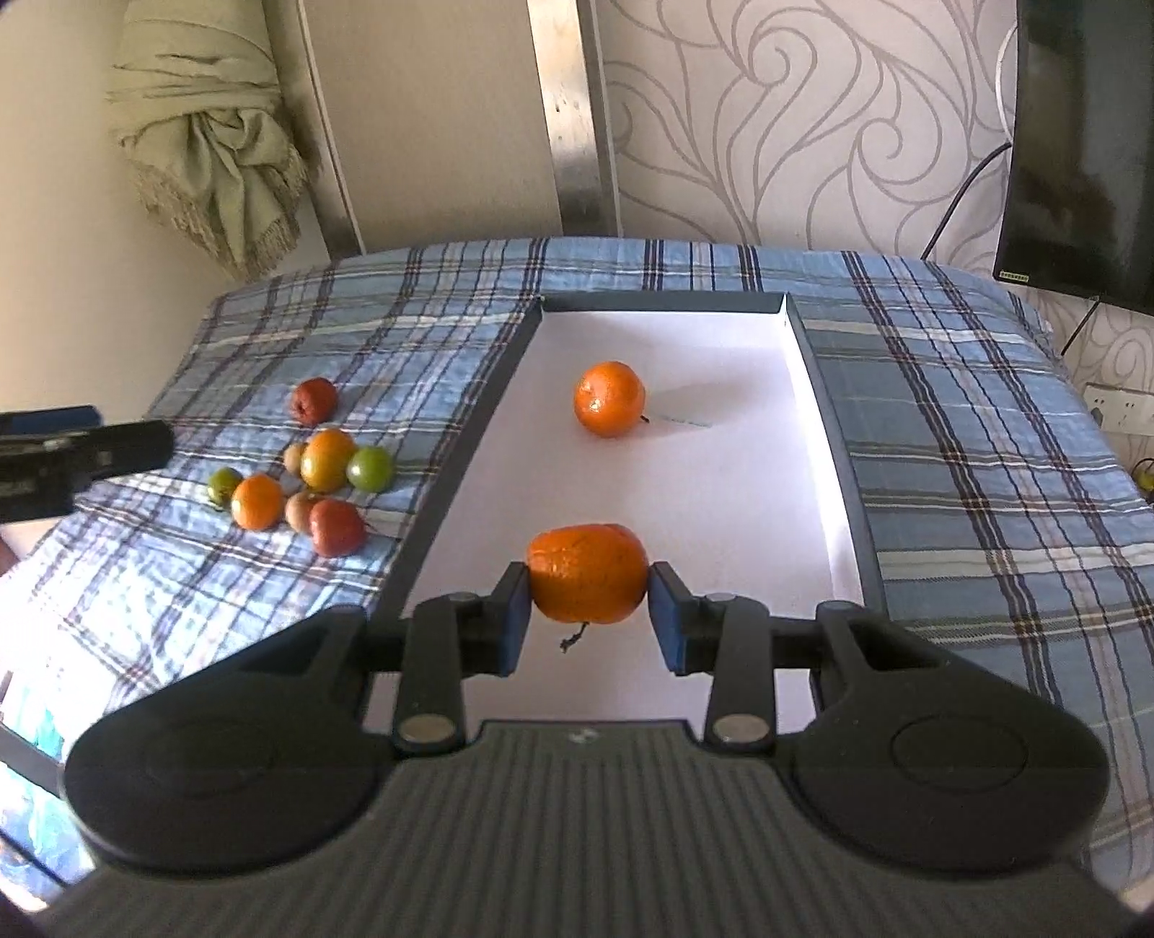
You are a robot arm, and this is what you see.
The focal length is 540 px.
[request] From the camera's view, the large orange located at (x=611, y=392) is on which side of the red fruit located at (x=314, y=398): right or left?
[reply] right
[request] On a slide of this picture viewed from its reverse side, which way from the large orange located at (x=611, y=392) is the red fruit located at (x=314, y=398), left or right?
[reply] right
